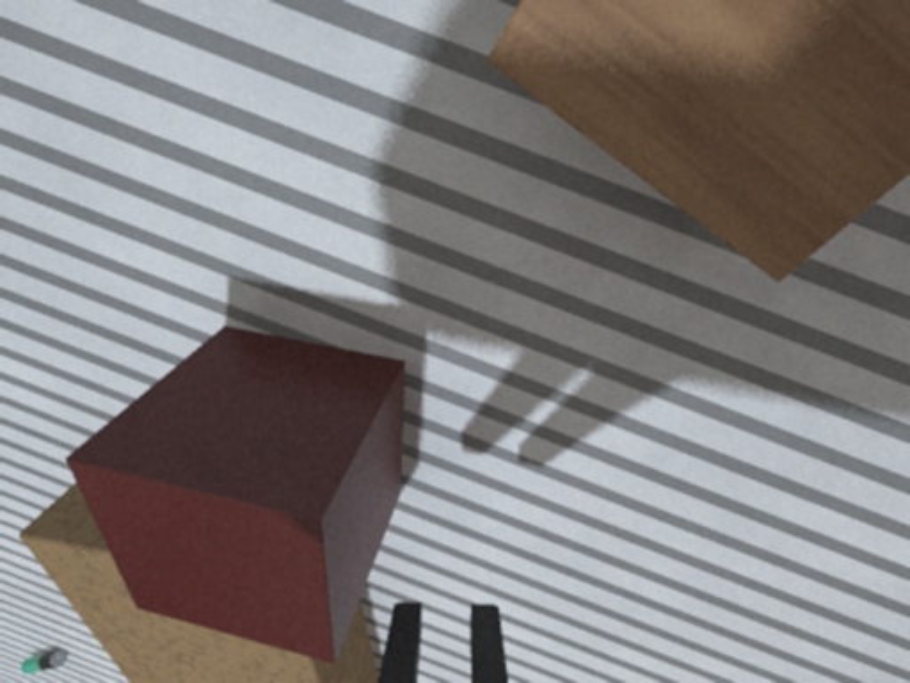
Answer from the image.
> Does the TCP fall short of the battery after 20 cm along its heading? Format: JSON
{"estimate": false}
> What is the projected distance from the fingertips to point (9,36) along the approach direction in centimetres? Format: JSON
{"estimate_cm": 3.7}
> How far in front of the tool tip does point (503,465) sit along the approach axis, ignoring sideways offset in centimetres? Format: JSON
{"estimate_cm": 4.2}
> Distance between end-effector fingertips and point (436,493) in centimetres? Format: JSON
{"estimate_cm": 5.1}
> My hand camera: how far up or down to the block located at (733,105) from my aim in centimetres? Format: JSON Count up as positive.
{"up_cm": 11.6}
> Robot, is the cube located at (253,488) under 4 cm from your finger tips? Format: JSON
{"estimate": false}
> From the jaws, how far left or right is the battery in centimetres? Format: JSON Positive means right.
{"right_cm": -27.3}
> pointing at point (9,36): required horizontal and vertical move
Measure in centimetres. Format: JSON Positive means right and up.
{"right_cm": -10.7, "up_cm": 13.9}
